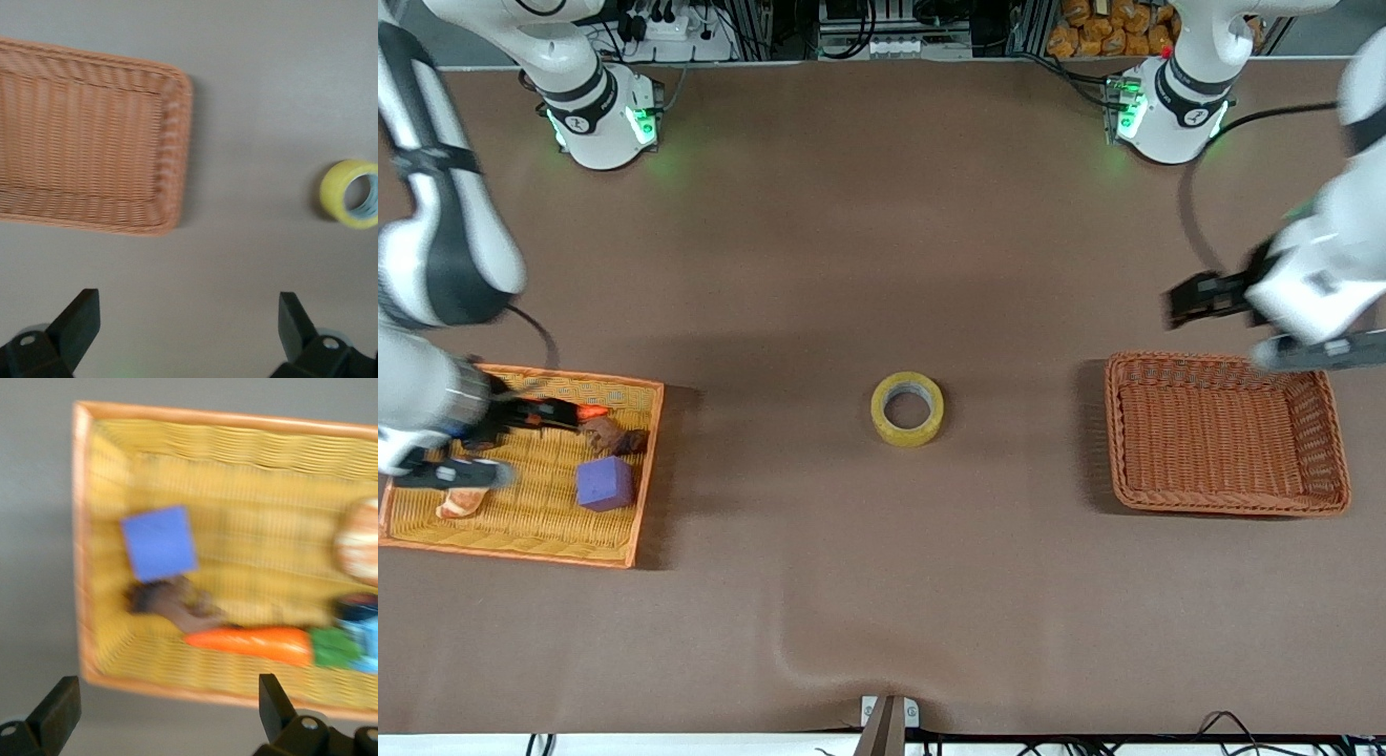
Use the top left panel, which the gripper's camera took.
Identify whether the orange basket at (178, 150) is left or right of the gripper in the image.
In the photo, the orange basket at (178, 150) is found to the left of the gripper.

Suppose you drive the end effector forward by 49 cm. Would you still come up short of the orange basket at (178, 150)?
No.

